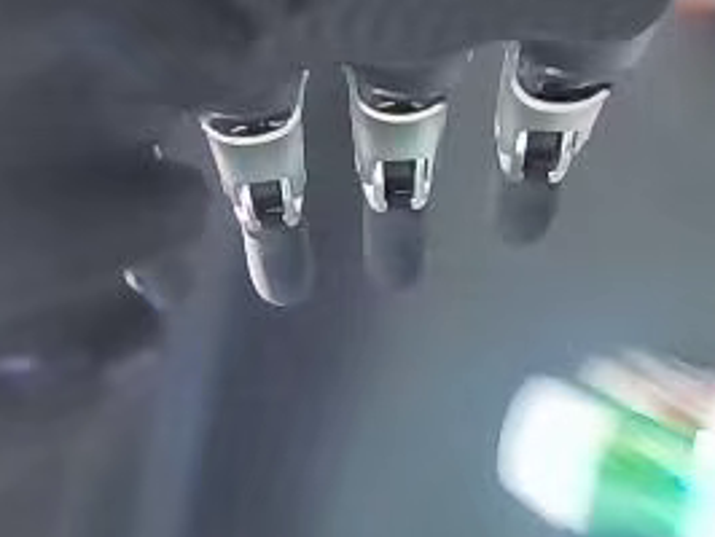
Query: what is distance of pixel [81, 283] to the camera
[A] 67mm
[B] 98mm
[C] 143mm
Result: A
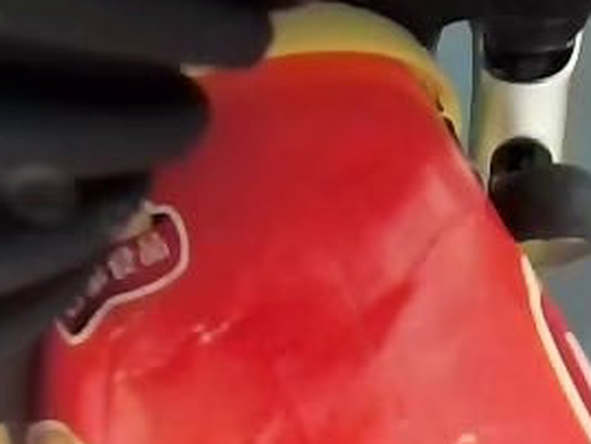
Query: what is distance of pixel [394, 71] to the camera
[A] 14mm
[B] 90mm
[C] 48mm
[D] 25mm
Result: B
